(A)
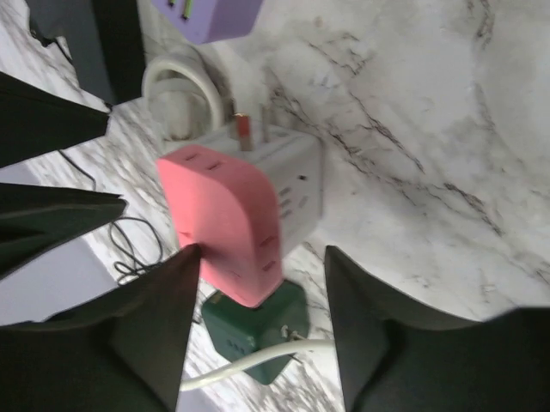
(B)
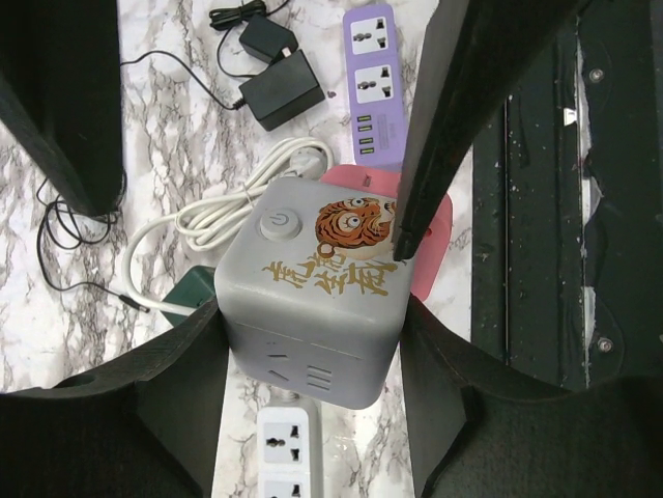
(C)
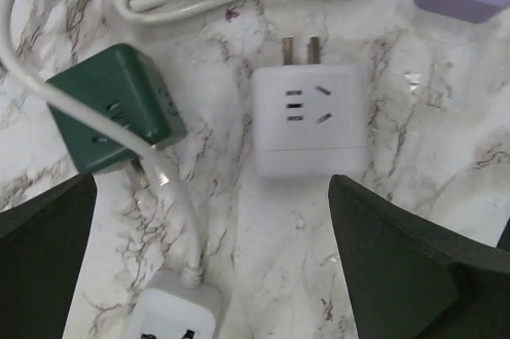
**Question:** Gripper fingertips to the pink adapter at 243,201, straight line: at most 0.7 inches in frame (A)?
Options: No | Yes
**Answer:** No

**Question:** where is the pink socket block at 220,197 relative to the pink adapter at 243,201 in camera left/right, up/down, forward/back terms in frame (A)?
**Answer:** Left 0.3 inches, then up 0.1 inches, then forward 0.2 inches.

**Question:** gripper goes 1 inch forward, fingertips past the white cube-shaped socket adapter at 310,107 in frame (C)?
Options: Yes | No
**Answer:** No

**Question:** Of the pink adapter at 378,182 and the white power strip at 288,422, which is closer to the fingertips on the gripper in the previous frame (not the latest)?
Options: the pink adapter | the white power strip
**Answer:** the pink adapter

